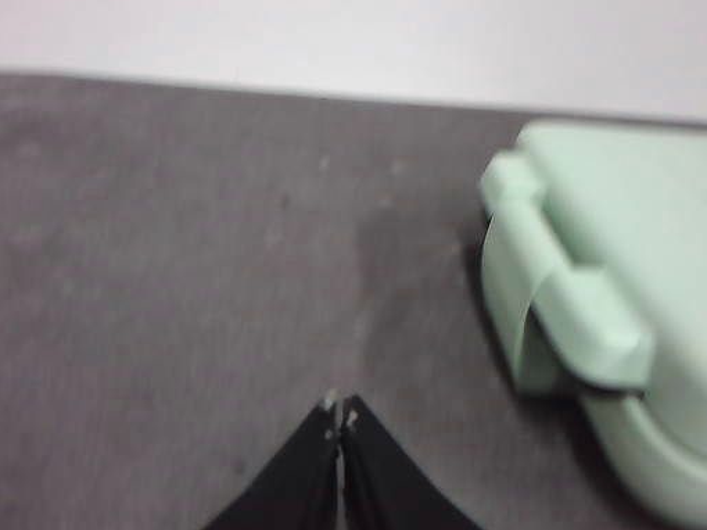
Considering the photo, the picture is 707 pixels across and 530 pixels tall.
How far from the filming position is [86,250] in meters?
0.380

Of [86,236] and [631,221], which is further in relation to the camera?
[86,236]

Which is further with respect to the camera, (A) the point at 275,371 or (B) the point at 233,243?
(B) the point at 233,243

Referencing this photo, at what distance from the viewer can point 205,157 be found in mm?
513

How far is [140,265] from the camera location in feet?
1.216

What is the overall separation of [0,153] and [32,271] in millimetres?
183

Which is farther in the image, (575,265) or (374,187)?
(374,187)

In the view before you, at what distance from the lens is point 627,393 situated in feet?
0.750

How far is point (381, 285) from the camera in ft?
1.234

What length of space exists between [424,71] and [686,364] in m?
0.541

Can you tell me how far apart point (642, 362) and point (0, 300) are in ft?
1.010

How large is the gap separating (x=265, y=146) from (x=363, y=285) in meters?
0.221

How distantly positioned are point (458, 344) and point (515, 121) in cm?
39.6

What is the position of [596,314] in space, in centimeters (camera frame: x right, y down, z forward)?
(8.9, 1.8, 23.3)

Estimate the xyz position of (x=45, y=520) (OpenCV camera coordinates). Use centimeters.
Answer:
(-11.2, 9.3, 22.7)

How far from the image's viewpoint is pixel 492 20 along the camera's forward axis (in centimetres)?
66.6

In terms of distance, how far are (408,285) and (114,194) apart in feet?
0.725

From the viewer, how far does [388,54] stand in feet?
2.226

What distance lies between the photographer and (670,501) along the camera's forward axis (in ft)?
0.717

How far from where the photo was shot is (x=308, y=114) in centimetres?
62.6

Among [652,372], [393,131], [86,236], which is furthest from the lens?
[393,131]

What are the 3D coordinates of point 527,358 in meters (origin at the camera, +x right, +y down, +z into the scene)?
(0.080, 0.043, 0.292)

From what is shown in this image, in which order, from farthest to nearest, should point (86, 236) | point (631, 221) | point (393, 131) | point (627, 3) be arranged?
point (627, 3) → point (393, 131) → point (86, 236) → point (631, 221)
